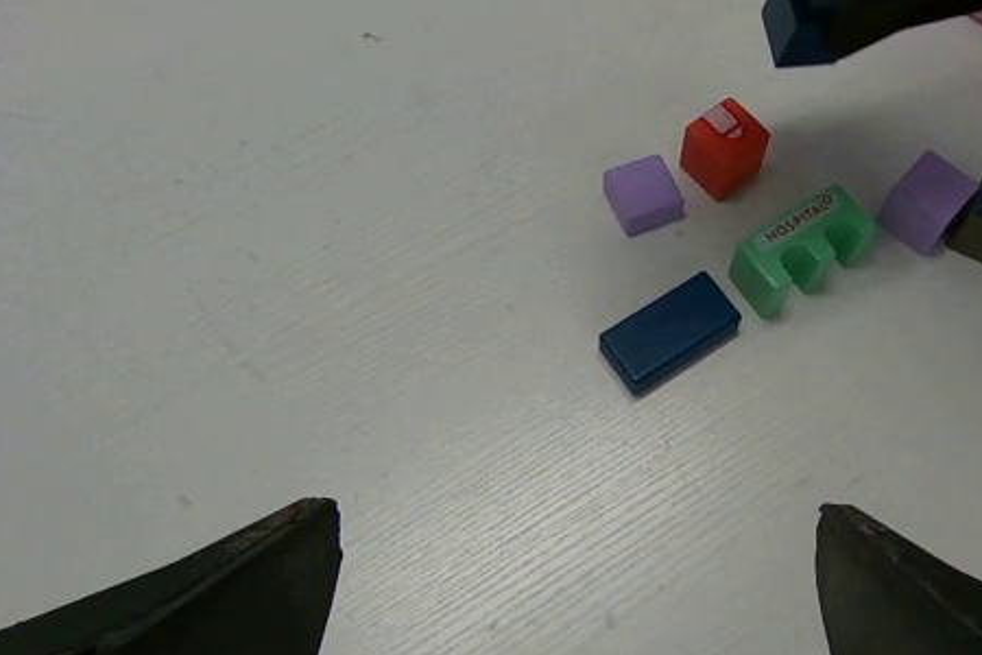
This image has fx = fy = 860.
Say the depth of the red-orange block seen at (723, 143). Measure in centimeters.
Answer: The red-orange block seen at (723, 143) sits 40.1cm from the camera.
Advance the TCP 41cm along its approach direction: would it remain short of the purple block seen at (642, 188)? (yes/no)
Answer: No
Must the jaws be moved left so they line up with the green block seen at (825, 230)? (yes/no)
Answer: No
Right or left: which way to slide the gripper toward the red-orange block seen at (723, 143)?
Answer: To reach the red-orange block seen at (723, 143), the hand has to go right.
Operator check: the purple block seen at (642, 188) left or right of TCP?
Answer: To grasp the purple block seen at (642, 188), the jaws have to slide right.
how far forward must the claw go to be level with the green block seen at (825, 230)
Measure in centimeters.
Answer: Ignoring sideways offset, the green block seen at (825, 230) is ahead of the fingertips along the gripper's axis by 23.5cm.
